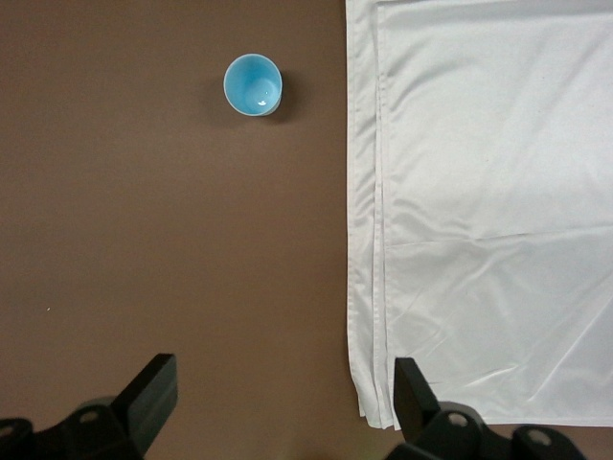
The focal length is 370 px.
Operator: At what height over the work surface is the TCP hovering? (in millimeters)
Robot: ~433mm
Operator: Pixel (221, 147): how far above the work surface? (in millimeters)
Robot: ~0mm
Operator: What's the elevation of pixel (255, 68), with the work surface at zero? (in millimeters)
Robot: ~44mm
